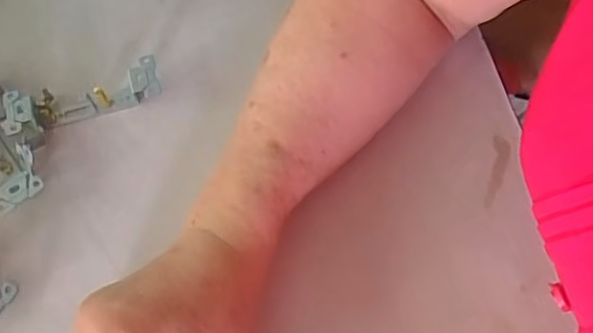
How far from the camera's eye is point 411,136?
0.396 metres

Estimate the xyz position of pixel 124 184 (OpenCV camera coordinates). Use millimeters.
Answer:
(-114, 12, 388)

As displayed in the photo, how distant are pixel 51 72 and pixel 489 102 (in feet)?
0.999

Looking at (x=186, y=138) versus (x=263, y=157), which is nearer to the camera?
(x=263, y=157)

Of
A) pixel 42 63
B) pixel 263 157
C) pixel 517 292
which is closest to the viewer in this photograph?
pixel 263 157

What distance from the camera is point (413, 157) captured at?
0.392 meters

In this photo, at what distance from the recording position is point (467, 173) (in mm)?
395

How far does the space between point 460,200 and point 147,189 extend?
0.641ft

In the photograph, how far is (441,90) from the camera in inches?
16.17

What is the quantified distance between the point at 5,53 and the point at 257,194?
233 mm

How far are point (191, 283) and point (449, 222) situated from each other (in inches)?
6.48

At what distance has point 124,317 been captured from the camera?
10.96 inches

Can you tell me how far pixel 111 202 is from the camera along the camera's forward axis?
0.384 metres

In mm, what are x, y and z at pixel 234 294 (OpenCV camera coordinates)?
(-32, 63, 307)

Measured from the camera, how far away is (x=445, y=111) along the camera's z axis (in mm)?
408

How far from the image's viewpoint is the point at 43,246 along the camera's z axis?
0.375m

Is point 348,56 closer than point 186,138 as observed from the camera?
Yes

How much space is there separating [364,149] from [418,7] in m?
0.096

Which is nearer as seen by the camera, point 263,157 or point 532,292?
point 263,157

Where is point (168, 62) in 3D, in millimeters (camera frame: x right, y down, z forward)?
(-93, -76, 424)

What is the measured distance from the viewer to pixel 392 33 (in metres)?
0.366

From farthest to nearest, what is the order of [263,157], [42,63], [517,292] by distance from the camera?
[42,63] → [517,292] → [263,157]

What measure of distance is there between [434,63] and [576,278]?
0.569ft
